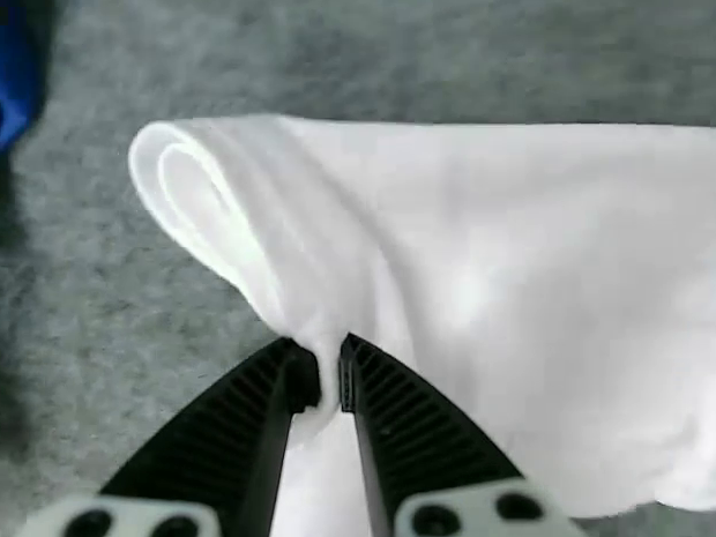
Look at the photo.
Depth reading at the white shirt at pixel [486, 278], in millimeters?
=> 163
how far away is point [456, 475] from the camera in this shot
Answer in millimeters.
=> 83
How far apart are point [505, 127] and the white shirt at pixel [486, 278] in real space, point to point, in millimeters?
=> 45
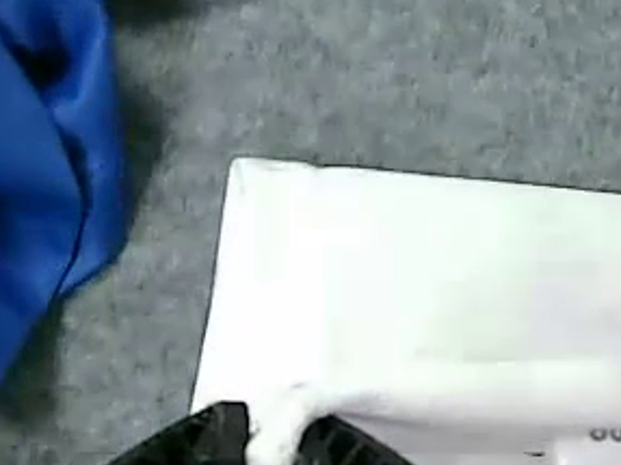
Depth reading at point [81, 297], in millimeters?
=> 233
how far away is point [174, 293] from the camera in this shot
Answer in millimeters.
=> 235
How far apart are point [169, 178] and point [226, 55] in real space, point to point, in millimeters?
=> 35
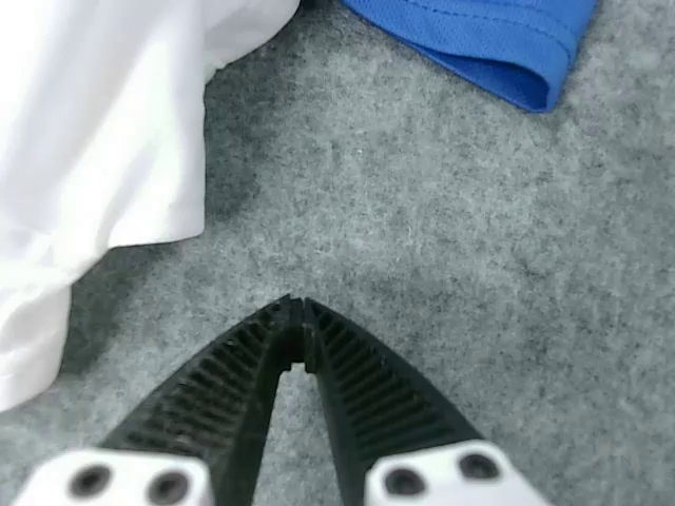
Depth reading at point [499, 231], in millimeters?
=> 143
how far away is the white shirt at pixel [96, 138] from the camera in this shot
Answer in millimeters.
=> 124
How far apart are point [633, 400] and the white shirt at pixel [96, 138] in real space, point to point, in millimeters?
=> 164
